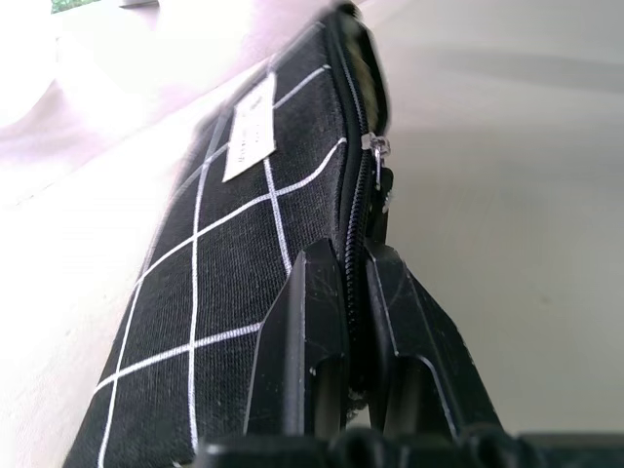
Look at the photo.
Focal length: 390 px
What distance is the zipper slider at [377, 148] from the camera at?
about 103 millimetres

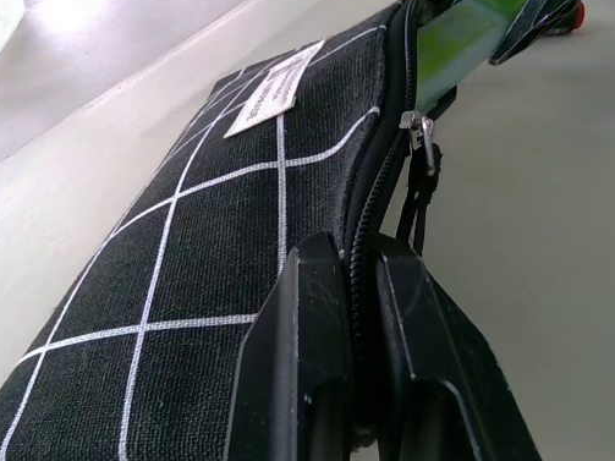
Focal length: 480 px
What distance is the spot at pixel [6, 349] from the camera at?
about 165 millimetres

